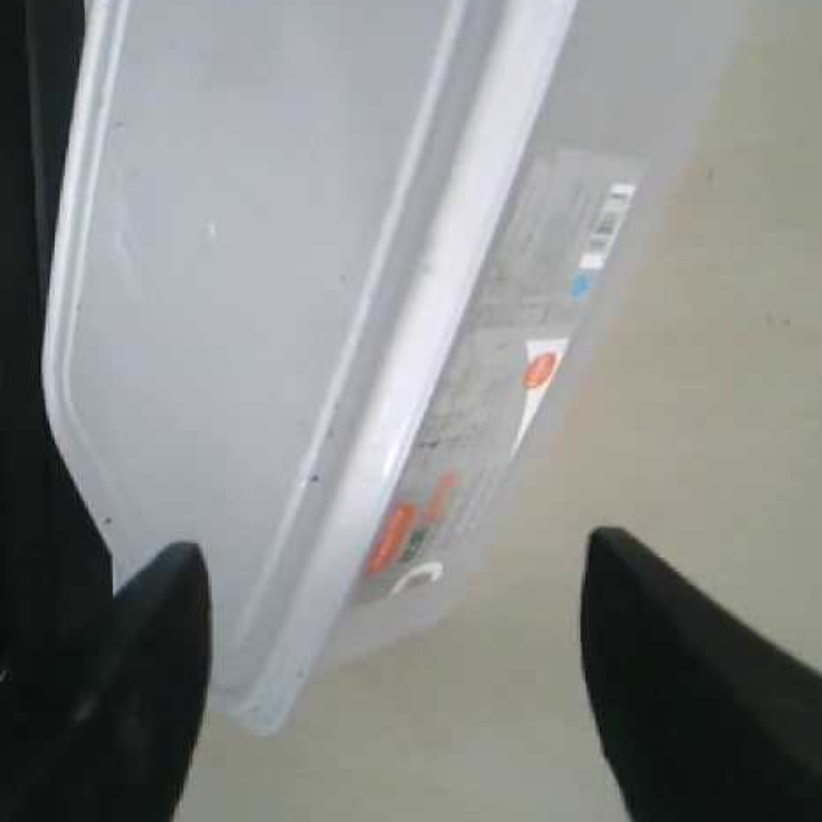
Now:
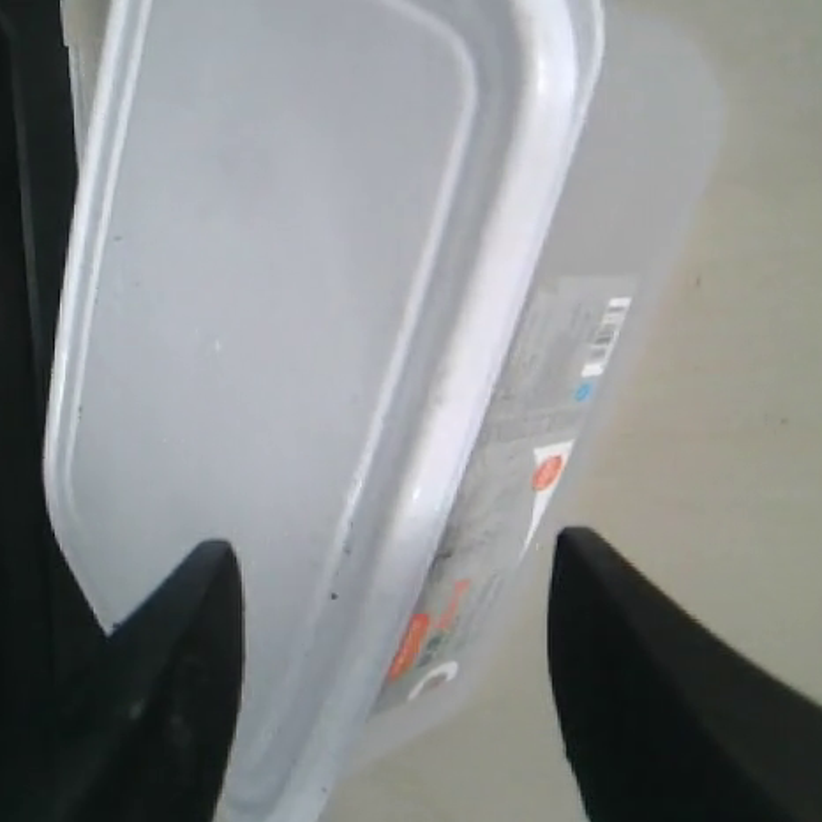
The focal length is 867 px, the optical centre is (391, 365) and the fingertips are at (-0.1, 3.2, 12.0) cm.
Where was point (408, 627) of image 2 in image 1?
[390, 515]
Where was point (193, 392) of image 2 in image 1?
[187, 278]
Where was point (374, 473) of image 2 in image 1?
[360, 352]
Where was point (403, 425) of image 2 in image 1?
[389, 302]
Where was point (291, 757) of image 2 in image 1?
[270, 641]
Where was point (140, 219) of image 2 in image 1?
[140, 104]
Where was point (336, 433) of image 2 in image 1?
[323, 313]
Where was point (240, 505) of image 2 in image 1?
[229, 390]
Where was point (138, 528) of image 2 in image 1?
[132, 422]
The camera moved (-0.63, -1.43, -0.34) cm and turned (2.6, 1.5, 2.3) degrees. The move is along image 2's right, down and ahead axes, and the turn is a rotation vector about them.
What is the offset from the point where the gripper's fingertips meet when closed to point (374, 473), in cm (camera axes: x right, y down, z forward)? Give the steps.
Same point in image 1: (360, 352)
Lens distortion: small
With the camera's turn undone = (360, 352) rotated by (-2.6, -1.5, -2.3) degrees = (338, 393)
Shift in y = 393 - 473 = -80 px
Pixels from centre = 393 - 365 = 28 px
Depth = (focal length * move down - pixels from centre * move ahead) / shift = (867 * (-1.43) - 28 * (-0.34)) / (-80) = (-1239.81 - (-9.52)) / (-80) = -1230.29 / (-80) = 15.4 cm
Right of the camera = (x - centre x) * depth / focal length = (374 - 391) * 15.4 / 867 = -0.3 cm
Down from the camera = (y - centre y) * depth / focal length = (473 - 365) * 15.4 / 867 = 1.9 cm
Offset = (right, down, depth) - fingertips = (-0.3, 1.9, 15.4) - (-0.1, 3.2, 12.0) = (-0.2, -1.3, 3.4) cm
Is that point where the fingertips would close? no
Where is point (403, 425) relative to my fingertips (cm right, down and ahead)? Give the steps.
Same point in image 1: (389, 302)
Lens distortion: small
With the camera's turn undone = (389, 302) rotated by (-2.6, -1.5, -2.3) degrees = (365, 342)
Shift in y = 342 - 425 = -83 px
Pixels from centre = 342 - 365 = -23 px
Depth = (focal length * move down - pixels from centre * move ahead) / shift = (867 * (-1.43) - (-23) * (-0.34)) / (-83) = (-1239.81 - 7.82) / (-83) = -1247.63 / (-83) = 15.0 cm
Right of the camera = (x - centre x) * depth / focal length = (403 - 391) * 15.0 / 867 = 0.2 cm
Down from the camera = (y - centre y) * depth / focal length = (425 - 365) * 15.0 / 867 = 1.0 cm
Offset = (right, down, depth) - fingertips = (0.2, 1.0, 15.0) - (-0.1, 3.2, 12.0) = (0.3, -2.2, 3.0) cm
Is that point where the fingertips would close? no
